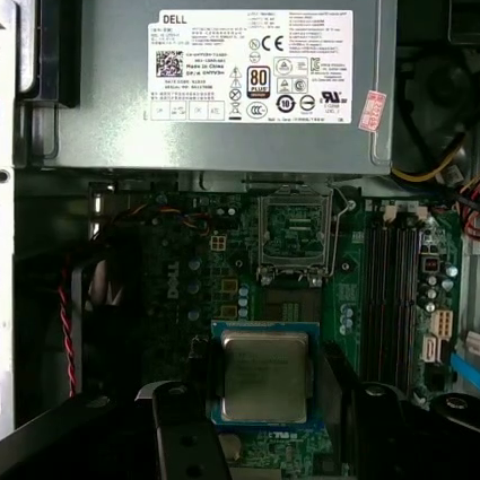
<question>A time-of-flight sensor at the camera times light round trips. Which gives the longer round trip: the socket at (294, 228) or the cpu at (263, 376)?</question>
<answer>the socket</answer>
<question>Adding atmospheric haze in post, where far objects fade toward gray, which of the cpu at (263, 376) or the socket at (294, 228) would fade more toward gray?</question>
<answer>the socket</answer>
